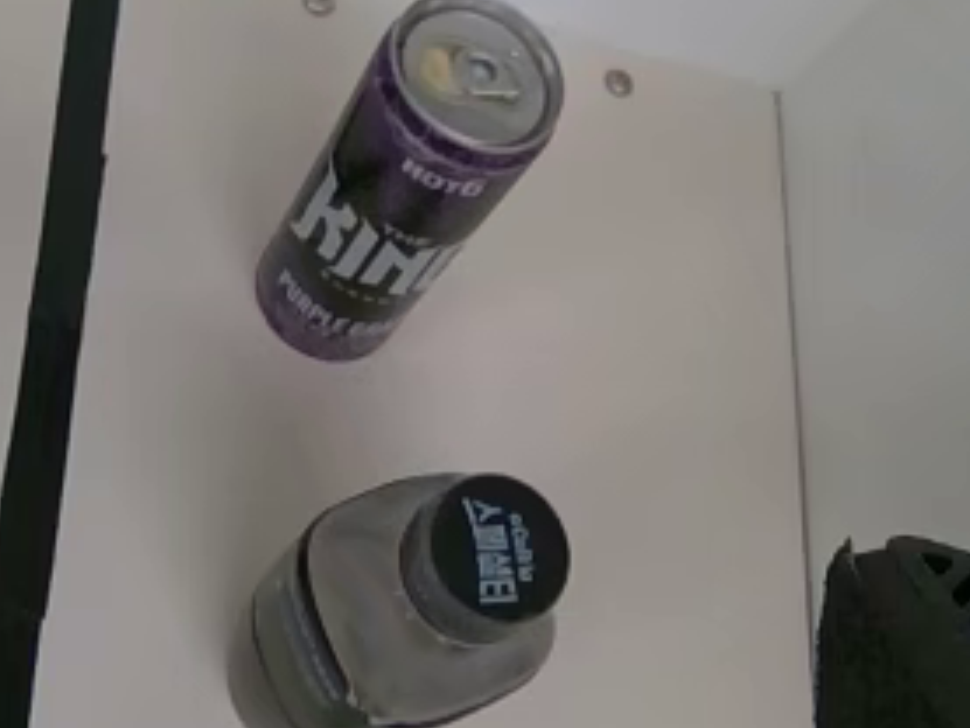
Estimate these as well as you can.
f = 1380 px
* **the can near (460,96) span across:** 0.052 meters.
* **camera range to the bottle near (404,617):** 0.349 meters.
* **the can near (460,96) camera range:** 0.395 meters.
